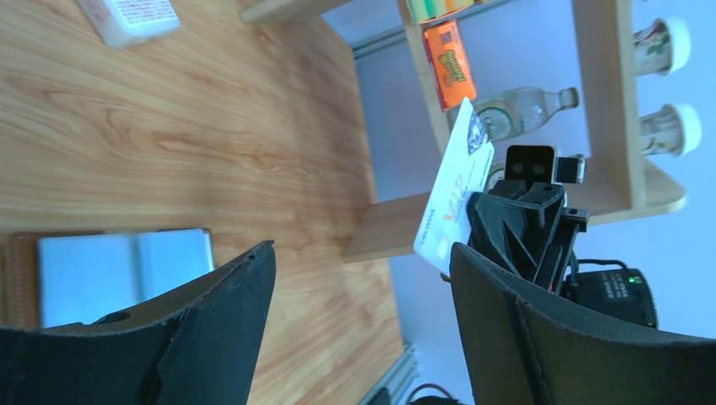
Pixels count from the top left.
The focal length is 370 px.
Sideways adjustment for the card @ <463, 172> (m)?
Right: 0.054 m.
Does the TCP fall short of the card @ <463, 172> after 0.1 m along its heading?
No.
